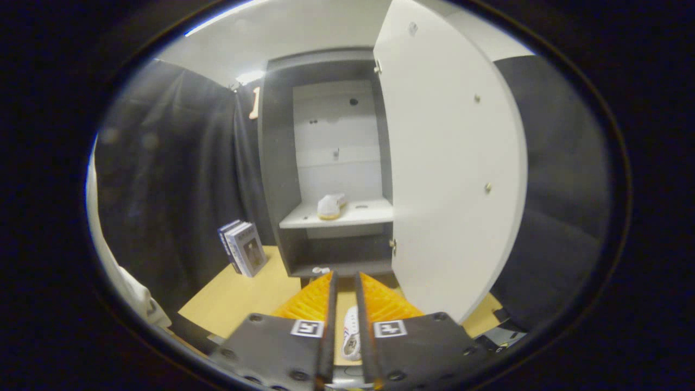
Prompt: Tell me how far it is between the table located at <233, 298> and the tan sole located at <331, 206>. [cm] Number only.
Response: 59.6

Prompt: how far is it the spot at pixel <345, 263> to the shoe cabinet located at <277, 179>
[cm] Number only.
Response: 39.1

Prompt: Is it the tan sole located at <331, 206> or the spot at pixel <237, 193> that's closer to the camera?
Response: tan sole located at <331, 206>

Prompt: So which is further, the table located at <233, 298> or the spot at pixel <213, 128>?
Response: spot at pixel <213, 128>

